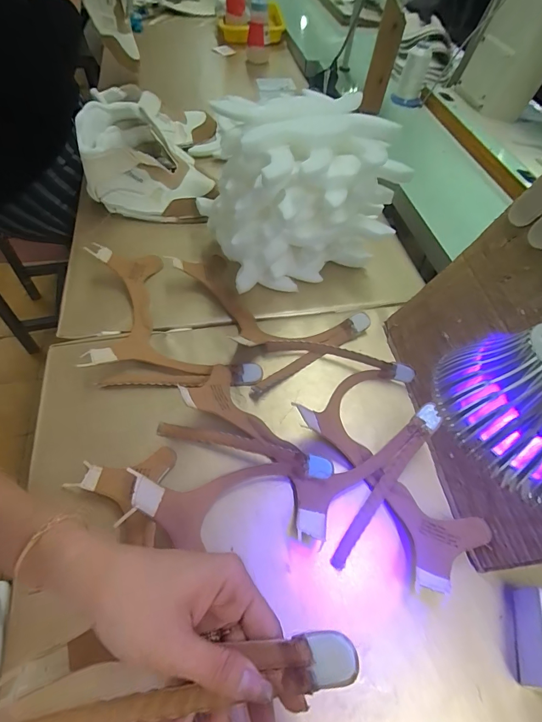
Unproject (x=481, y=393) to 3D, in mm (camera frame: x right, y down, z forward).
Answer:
(96, 15, 171)

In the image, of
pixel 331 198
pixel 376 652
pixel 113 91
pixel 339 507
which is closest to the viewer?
pixel 376 652

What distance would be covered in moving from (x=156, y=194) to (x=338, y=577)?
23.19 inches

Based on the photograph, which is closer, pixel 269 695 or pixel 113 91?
pixel 269 695

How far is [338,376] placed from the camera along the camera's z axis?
0.473 meters

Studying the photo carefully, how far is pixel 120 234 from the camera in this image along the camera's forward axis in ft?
2.050

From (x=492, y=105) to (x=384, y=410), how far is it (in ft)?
2.490

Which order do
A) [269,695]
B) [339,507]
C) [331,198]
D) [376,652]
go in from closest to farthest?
[269,695] < [376,652] < [339,507] < [331,198]

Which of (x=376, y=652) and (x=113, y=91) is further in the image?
(x=113, y=91)

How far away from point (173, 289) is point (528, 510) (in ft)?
1.591

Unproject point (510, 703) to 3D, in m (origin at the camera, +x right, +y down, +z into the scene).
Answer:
(0.192, 0.275, 0.302)

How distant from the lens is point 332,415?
16.40 inches

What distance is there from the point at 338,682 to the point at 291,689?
1.00 inches

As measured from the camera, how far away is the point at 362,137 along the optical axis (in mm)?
478

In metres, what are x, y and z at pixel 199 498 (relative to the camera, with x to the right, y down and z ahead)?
(-0.069, 0.132, 0.360)

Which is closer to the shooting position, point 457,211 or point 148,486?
point 148,486

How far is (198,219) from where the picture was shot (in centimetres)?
61.5

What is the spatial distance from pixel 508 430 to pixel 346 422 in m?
0.267

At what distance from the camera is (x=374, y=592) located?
1.110 ft

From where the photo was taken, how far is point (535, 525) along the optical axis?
0.313 m

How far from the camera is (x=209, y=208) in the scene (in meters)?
0.586

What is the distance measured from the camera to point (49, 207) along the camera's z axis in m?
0.793

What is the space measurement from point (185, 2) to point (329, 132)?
104.6 cm
